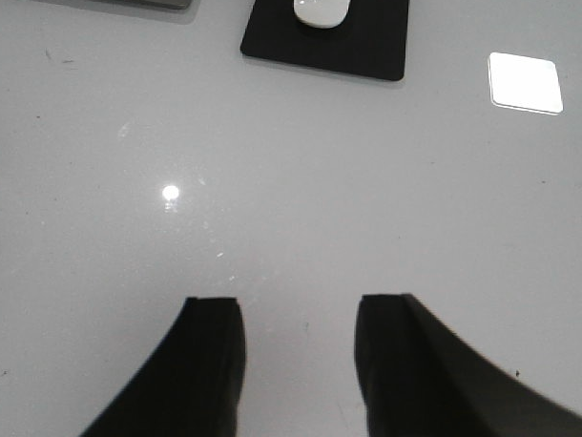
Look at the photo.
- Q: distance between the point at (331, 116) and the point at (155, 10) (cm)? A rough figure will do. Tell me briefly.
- Best guess: 22 centimeters.
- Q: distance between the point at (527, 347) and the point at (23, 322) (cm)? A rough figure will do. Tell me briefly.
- Best guess: 35 centimeters.
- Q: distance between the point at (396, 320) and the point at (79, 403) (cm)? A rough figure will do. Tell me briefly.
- Best guess: 27 centimeters.
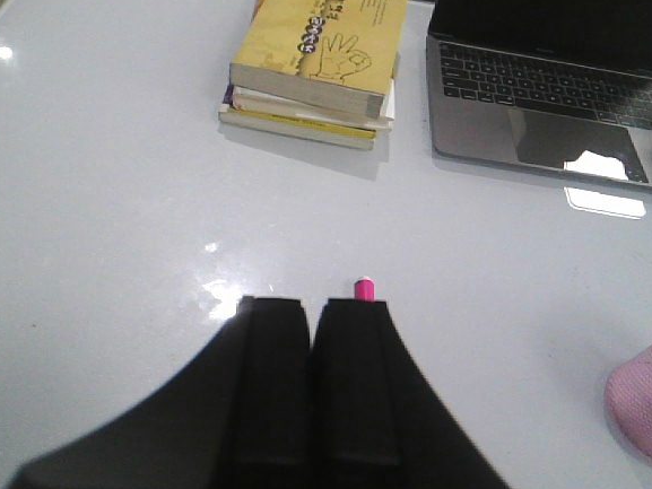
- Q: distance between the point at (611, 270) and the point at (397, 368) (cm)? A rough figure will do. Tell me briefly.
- Best guess: 47 centimeters.
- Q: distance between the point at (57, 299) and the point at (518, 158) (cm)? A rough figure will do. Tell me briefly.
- Best guess: 44 centimeters.
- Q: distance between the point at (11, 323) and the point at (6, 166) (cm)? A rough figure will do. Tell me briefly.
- Best guess: 15 centimeters.
